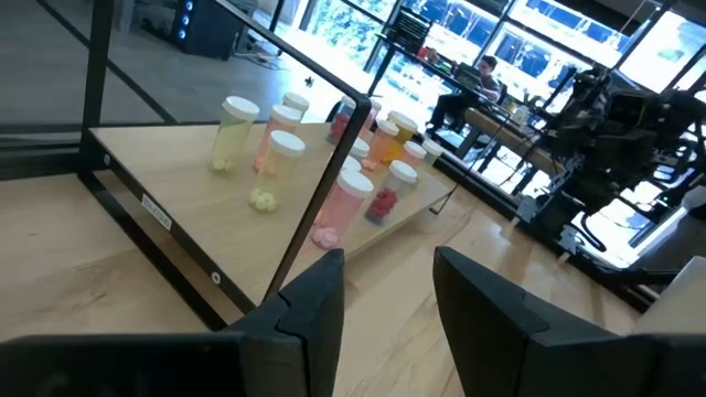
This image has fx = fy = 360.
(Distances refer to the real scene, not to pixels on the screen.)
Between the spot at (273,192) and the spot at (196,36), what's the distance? 333.1 cm
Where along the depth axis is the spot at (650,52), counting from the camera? 315.5 cm
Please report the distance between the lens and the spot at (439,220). 55.0 cm
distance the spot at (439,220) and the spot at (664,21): 391.9 cm
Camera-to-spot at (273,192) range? 28.8 cm
